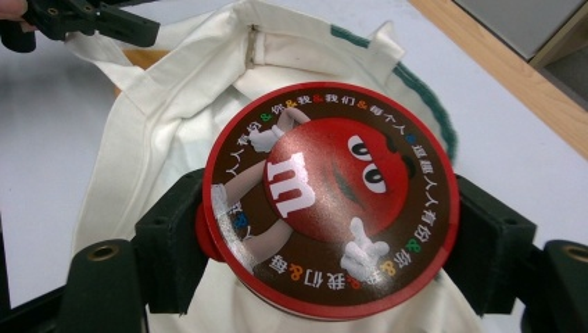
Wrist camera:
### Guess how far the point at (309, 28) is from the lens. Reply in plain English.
Along the camera's viewing axis, the point at (309, 28) is 23.5 cm out.

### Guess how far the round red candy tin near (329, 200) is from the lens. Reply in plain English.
Along the camera's viewing axis, the round red candy tin near (329, 200) is 7.6 cm out.

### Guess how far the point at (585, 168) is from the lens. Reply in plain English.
Along the camera's viewing axis, the point at (585, 168) is 29.7 cm out.

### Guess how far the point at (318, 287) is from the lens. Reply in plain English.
Along the camera's viewing axis, the point at (318, 287) is 6.7 cm out.

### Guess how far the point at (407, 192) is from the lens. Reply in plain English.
Along the camera's viewing axis, the point at (407, 192) is 7.7 cm out.

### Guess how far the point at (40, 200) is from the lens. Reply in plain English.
Along the camera's viewing axis, the point at (40, 200) is 24.3 cm out.

